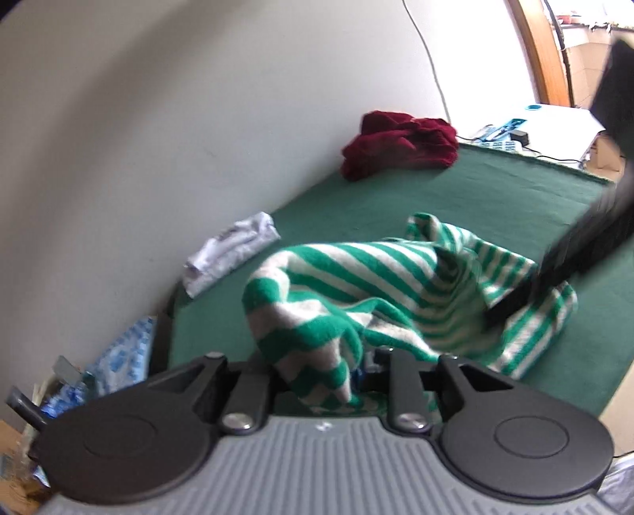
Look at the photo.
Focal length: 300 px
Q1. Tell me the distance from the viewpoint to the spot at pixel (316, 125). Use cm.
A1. 73.0 cm.

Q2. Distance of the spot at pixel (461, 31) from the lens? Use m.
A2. 0.745 m.

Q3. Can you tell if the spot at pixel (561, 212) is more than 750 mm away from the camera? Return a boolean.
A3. False

